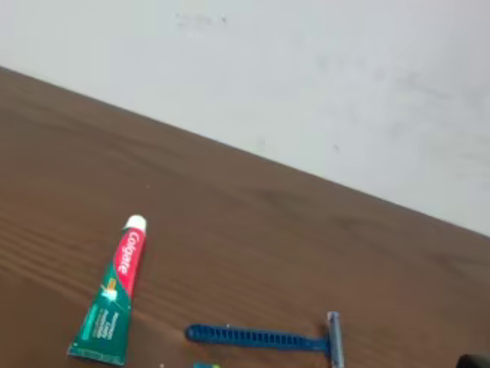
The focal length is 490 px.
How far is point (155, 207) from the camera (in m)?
0.46
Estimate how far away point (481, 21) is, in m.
0.50
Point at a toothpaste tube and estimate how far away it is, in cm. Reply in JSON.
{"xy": [102, 341], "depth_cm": 29.8}
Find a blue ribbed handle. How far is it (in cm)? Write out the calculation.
Location: (227, 335)
Endpoints: (186, 332), (328, 345)
Span in the image = √((328 − 186)² + (345 − 332)²) = 143 px
Real span ≈ 10.6 cm
Depth = focal length × real span ÷ span in the image = 490 × 10.6 ÷ 143 = 36.3 cm
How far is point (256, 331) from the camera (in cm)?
34.5
